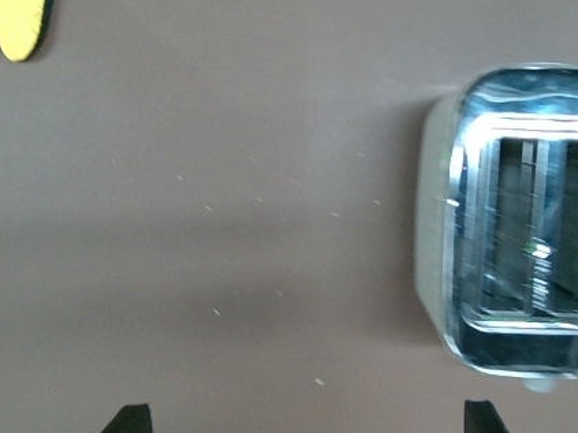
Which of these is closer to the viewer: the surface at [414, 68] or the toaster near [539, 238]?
toaster near [539, 238]
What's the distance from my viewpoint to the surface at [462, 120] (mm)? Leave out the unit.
391
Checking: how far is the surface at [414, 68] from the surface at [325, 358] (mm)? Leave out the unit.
340
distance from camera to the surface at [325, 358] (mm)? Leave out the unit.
608
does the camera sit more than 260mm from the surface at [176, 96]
Yes.
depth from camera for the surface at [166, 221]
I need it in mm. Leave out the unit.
610
